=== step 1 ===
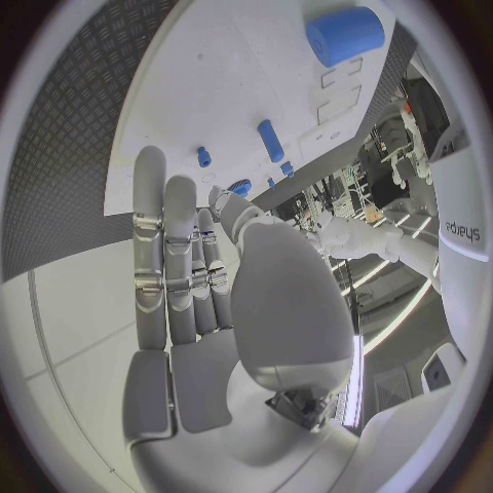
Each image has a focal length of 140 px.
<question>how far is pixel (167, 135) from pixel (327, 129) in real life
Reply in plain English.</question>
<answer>~0.265 m</answer>
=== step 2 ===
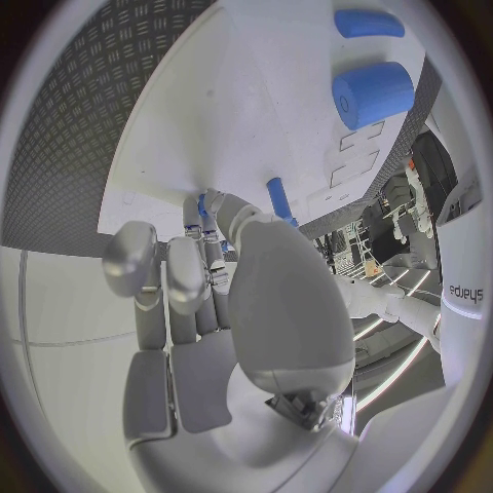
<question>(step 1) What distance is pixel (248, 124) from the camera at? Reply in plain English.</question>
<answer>0.138 m.</answer>
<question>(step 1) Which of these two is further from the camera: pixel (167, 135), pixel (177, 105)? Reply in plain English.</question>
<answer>The farther one is pixel (167, 135).</answer>
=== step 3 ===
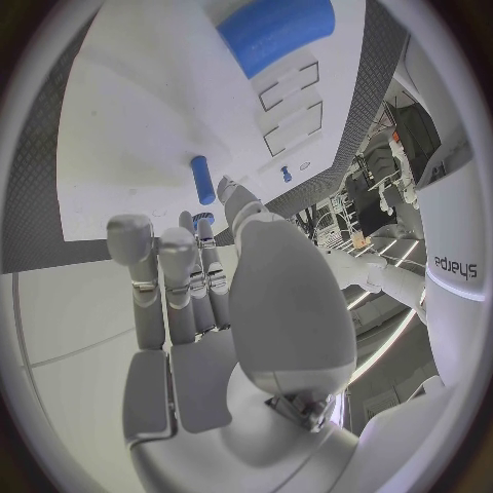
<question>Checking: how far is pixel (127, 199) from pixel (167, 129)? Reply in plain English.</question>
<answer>The distance is about 0.092 m.</answer>
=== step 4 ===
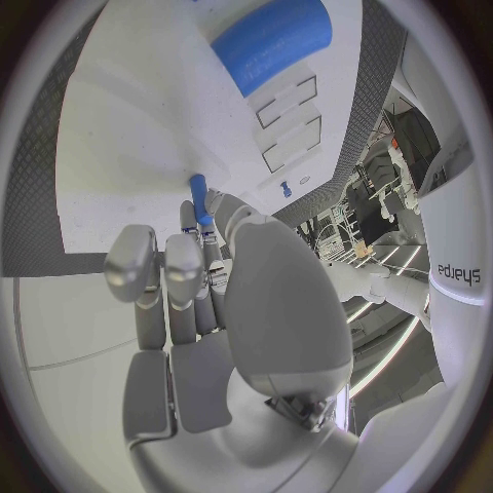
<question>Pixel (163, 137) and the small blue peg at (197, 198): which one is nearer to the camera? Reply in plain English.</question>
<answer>It's pixel (163, 137).</answer>
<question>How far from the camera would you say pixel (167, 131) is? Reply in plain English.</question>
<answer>The depth is 0.084 m.</answer>
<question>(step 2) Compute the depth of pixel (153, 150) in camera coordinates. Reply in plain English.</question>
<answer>That's 0.077 m.</answer>
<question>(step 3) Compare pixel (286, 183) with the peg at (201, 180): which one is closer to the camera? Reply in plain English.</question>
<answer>The peg at (201, 180) is closer.</answer>
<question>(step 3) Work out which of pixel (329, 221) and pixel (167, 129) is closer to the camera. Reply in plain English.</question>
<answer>Pixel (167, 129) is closest.</answer>
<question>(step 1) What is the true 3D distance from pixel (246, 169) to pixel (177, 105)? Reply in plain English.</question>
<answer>Close to 0.187 m.</answer>
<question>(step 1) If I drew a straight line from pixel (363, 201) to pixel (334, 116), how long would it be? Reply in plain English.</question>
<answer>Looks like 3.277 m.</answer>
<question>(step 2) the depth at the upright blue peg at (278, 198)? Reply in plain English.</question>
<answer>Close to 0.137 m.</answer>
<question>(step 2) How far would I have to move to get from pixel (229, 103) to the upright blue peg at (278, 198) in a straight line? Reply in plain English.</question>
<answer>About 0.089 m apart.</answer>
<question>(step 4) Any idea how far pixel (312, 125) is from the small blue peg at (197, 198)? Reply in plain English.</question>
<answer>Straight line: 0.146 m.</answer>
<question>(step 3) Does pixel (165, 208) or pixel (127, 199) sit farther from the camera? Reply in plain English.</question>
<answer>Pixel (165, 208) lies farther out.</answer>
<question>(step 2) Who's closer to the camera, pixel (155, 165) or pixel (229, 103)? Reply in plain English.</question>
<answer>Closer: pixel (229, 103)</answer>
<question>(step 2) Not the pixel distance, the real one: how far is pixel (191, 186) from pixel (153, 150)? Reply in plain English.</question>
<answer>About 0.048 m.</answer>
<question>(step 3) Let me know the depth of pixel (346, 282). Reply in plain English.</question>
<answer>Estimated at 0.344 m.</answer>
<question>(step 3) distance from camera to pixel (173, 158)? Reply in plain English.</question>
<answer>Pixel (173, 158) sits about 0.120 m away.</answer>
